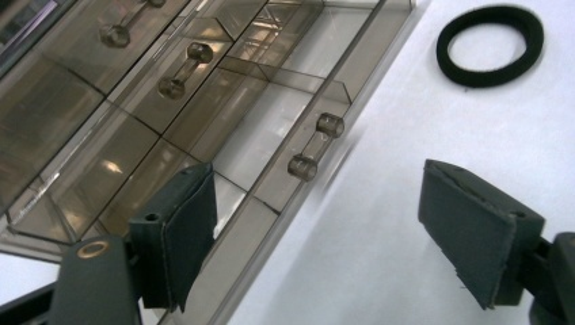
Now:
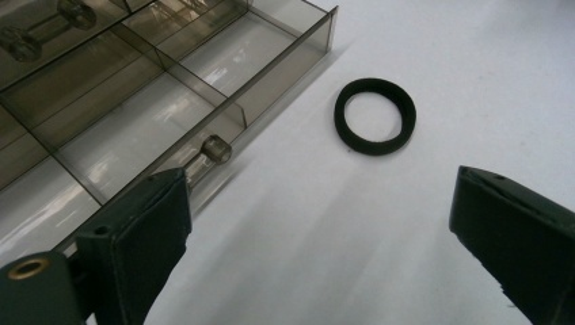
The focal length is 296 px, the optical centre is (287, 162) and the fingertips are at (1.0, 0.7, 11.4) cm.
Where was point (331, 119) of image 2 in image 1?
[436, 67]
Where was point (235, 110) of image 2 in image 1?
[336, 88]
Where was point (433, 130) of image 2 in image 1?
[571, 35]
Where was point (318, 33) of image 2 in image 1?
out of view
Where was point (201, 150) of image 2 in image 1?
[316, 129]
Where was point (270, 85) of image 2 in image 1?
[364, 56]
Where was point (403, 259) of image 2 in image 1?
out of view
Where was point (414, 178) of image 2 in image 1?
[561, 92]
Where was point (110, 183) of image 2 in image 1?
[248, 177]
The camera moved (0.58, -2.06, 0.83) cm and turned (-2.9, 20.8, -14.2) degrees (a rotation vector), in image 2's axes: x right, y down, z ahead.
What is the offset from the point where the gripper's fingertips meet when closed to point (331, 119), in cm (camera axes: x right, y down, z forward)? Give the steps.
Match in image 1: (436, 67)
Lens distortion: small
Without the rotation = (436, 67) rotated by (2.9, -20.8, 14.2) degrees = (338, 85)
Parallax in y = 85 − 119 = -34 px
Pixels from centre = 85 − 162 = -77 px
Depth = (focal length × move down − pixels from centre × move ahead) / parallax = (296 × (-2.06) − (-77) × 0.83) / (-34) = (-609.76 − (-63.91)) / (-34) = -545.85 / (-34) = 16.1 cm
Right of the camera = (x − centre x) × depth / focal length = (331 − 287) × 16.1 / 296 = 2.4 cm
Down from the camera = (y − centre y) × depth / focal length = (119 − 162) × 16.1 / 296 = -2.3 cm
Offset = (right, down, depth) − fingertips = (2.4, -2.3, 16.1) − (1.0, 0.7, 11.4) = (1.4, -3.0, 4.7) cm
Would closing now pinch that exact spot? no
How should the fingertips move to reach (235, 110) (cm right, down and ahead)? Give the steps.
Match in image 1: (336, 88)
Lens distortion: small
Without the rotation = (336, 88) rotated by (2.9, -20.8, 14.2) degrees = (247, 73)
Parallax in y = 73 − 110 = -37 px
Pixels from centre = 73 − 162 = -89 px
Depth = (focal length × move down − pixels from centre × move ahead) / parallax = (296 × (-2.06) − (-89) × 0.83) / (-37) = (-609.76 − (-73.87)) / (-37) = -535.89 / (-37) = 14.5 cm
Right of the camera = (x − centre x) × depth / focal length = (235 − 287) × 14.5 / 296 = -2.5 cm
Down from the camera = (y − centre y) × depth / focal length = (110 − 162) × 14.5 / 296 = -2.5 cm
Offset = (right, down, depth) − fingertips = (-2.5, -2.5, 14.5) − (1.0, 0.7, 11.4) = (-3.5, -3.2, 3.1) cm
Would closing now pinch that exact spot? no
